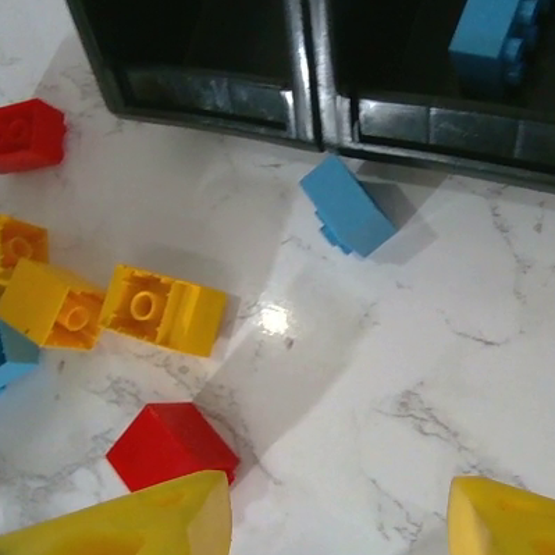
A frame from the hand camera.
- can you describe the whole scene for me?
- a robot's or hand-held gripper's yellow fingers poke in at the bottom, over a white surface with grey marble-like veins. red, yellow and blue toy bricks lie around, mostly on the left. at the top are two black bins side by side, and the right one has a blue brick in it.
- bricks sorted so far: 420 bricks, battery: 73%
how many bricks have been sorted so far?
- 420 bricks have been sorted so far.
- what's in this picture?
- some red, yellow and blue toy bricks are scattered on a white marbled surface next to black bins, with yellow gripper fingers at the bottom edge.
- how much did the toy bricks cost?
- can't tell from the photo.
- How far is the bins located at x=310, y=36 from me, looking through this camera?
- 7.6 inches
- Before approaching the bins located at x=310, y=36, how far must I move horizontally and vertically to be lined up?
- left by 0.4 inches, then up by 2.9 inches
